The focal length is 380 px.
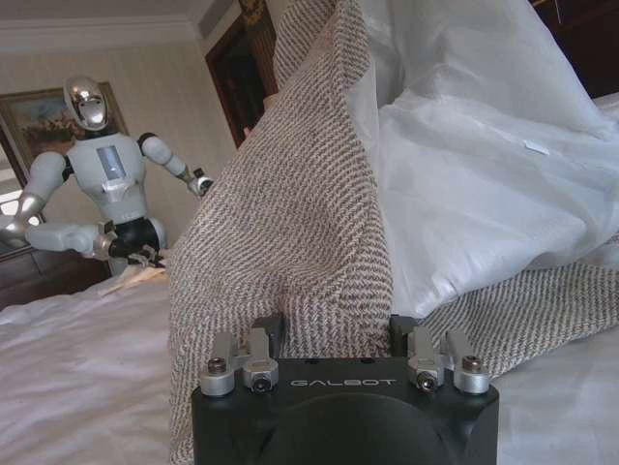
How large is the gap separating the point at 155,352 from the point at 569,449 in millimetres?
480

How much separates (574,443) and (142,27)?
4190mm

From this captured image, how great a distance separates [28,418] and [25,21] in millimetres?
3643

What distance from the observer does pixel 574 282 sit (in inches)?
13.37

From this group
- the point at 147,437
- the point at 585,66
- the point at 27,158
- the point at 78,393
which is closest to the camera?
the point at 147,437

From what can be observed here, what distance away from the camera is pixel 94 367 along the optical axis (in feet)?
1.733

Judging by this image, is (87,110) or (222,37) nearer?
(87,110)

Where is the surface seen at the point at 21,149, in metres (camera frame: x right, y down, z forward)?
(-2.217, -0.672, 2.887)

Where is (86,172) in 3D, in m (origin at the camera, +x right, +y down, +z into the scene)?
(-0.937, -0.269, 1.575)

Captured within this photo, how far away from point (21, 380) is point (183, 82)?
364.0cm

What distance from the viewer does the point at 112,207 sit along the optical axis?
1.662 meters

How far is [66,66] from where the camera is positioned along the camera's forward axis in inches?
122.01

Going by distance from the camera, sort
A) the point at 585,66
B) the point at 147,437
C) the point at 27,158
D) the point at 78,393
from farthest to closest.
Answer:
1. the point at 27,158
2. the point at 585,66
3. the point at 78,393
4. the point at 147,437

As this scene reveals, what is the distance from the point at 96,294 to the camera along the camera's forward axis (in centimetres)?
120.2

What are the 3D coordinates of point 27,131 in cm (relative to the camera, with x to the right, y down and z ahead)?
(-219.2, -82.0, 291.3)

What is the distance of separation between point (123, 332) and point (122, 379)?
0.573ft

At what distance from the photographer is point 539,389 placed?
257 mm

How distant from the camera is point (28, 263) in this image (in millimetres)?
2515

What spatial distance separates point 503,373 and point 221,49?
3.840 m

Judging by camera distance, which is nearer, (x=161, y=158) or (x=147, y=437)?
(x=147, y=437)

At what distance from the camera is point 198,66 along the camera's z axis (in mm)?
3754

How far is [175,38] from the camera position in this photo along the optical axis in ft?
11.912
